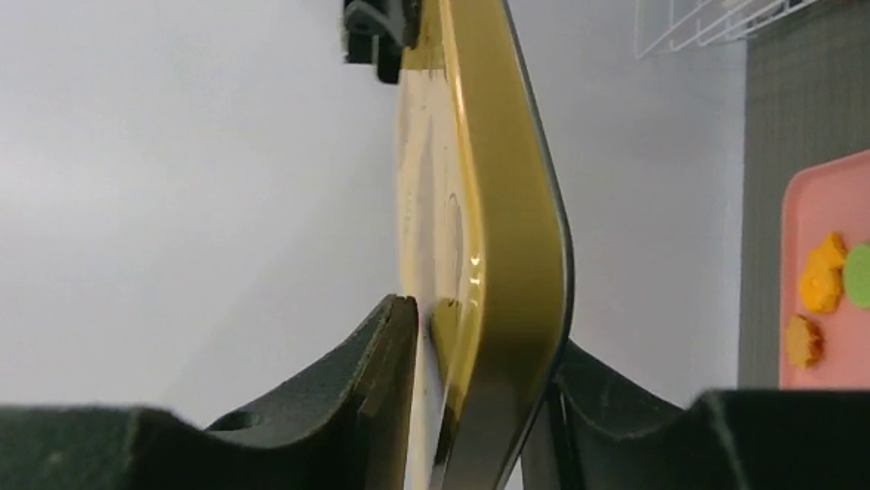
Operator: With a forward move of 400 millimeters, do the fingertips end up beyond where they'd be level with the pink tray at (852,194)? Return a boolean.
Robot: True
Operator: right or left: where does the yellow bear-printed tin lid at (481,216) have to go to get to the pink tray at (852,194)?
Robot: right
Operator: To get to the pink tray at (852,194), which way along the depth axis does the yellow bear-printed tin lid at (481,216) move, closer to the camera or farther from it?
Robot: farther
